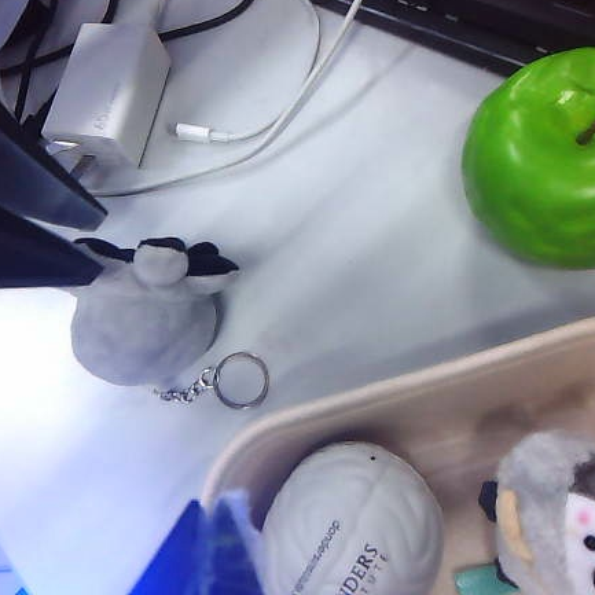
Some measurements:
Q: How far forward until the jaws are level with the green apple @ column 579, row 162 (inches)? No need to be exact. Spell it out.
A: five inches
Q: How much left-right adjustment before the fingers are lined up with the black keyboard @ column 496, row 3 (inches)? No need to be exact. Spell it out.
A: right four inches
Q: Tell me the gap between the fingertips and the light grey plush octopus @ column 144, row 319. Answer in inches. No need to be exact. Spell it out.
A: six inches
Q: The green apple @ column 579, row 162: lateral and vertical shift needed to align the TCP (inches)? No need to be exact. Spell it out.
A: right four inches, up zero inches
